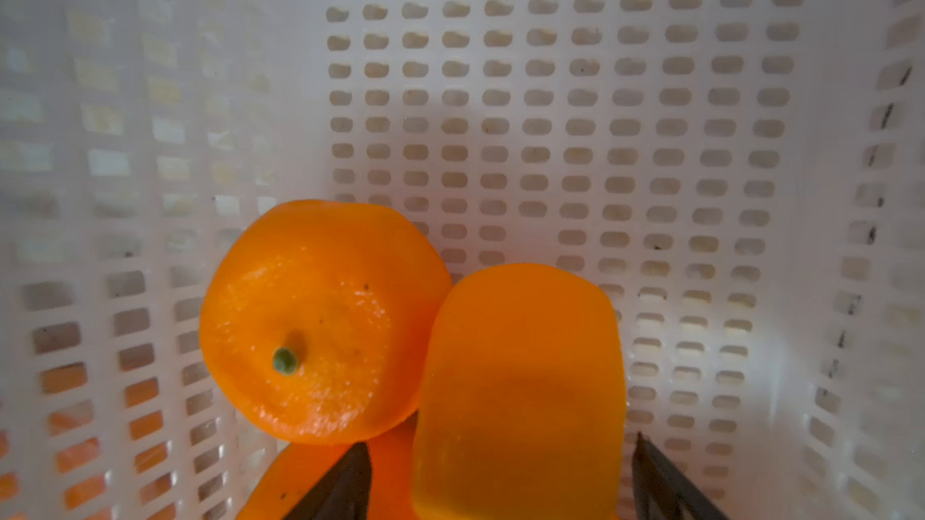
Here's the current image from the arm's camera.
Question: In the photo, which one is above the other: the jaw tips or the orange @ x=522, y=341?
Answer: the orange @ x=522, y=341

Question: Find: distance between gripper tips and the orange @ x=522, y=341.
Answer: 0.038 m

